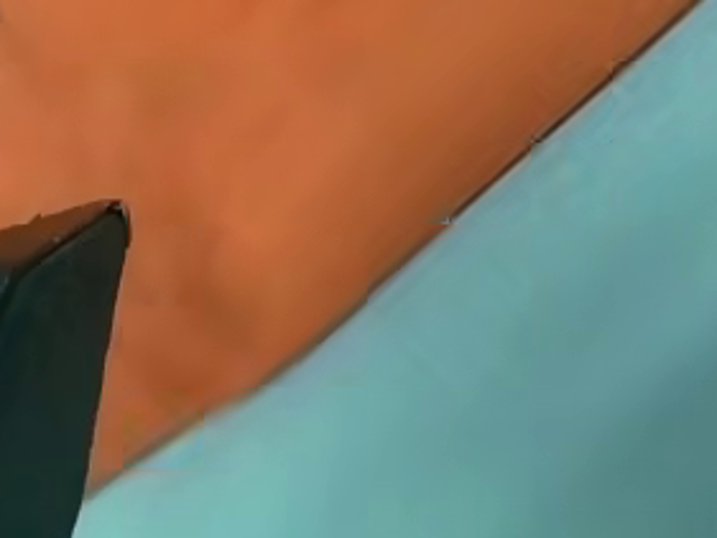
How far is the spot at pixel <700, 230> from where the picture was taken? That's 0.123 m.
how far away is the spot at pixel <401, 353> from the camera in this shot Roughly 0.137 m.
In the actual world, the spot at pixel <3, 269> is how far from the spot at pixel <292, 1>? ~0.087 m
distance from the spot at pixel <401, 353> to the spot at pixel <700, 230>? Looks like 0.042 m.
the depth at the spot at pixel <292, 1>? Somewhere near 0.152 m.
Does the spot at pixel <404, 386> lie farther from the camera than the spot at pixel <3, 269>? yes
